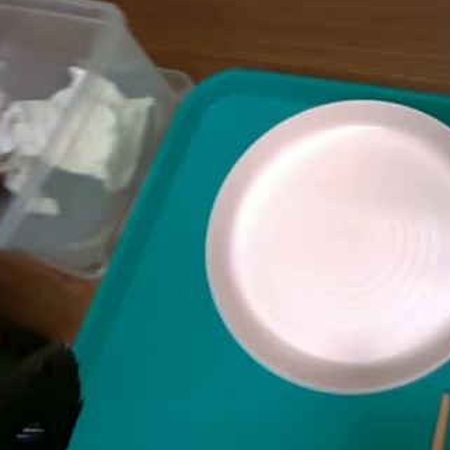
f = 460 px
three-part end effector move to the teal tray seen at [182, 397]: left: 63mm / down: 173mm / forward: 148mm
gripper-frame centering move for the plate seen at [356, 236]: right: 51mm / down: 73mm
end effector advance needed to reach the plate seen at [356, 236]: 189mm
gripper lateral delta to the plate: right: 51mm
